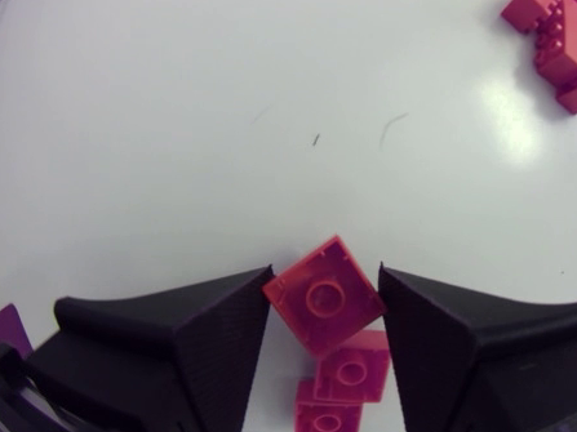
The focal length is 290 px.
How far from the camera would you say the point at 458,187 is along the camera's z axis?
0.125m

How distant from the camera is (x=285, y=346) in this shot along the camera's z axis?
0.138 m

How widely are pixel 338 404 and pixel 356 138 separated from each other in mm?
126

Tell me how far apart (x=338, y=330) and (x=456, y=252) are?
79mm

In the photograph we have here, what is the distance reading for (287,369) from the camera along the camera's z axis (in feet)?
0.456

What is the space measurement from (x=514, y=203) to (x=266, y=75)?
0.146m

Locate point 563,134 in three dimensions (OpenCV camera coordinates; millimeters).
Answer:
(163, -46, 112)

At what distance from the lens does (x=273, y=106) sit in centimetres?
13.6

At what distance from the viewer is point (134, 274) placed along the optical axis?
0.493 feet

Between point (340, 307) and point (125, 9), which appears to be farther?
point (125, 9)

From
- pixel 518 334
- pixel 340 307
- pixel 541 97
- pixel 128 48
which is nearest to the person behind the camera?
pixel 518 334

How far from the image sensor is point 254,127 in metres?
0.138

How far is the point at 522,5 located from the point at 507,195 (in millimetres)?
117

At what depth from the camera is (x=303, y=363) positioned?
0.451 feet

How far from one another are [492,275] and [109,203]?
217 mm

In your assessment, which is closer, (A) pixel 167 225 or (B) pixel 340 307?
(B) pixel 340 307

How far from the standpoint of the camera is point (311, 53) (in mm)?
133

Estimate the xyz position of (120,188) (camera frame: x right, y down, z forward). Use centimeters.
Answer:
(-9.8, -1.4, 15.0)

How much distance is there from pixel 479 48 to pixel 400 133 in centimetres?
7.7

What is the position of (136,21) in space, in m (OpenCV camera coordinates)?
(-0.110, -0.129, 0.149)

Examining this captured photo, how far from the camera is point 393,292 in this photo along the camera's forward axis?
0.078m

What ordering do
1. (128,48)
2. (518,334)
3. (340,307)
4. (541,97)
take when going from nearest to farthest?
(518,334), (340,307), (541,97), (128,48)

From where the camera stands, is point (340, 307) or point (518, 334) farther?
point (340, 307)
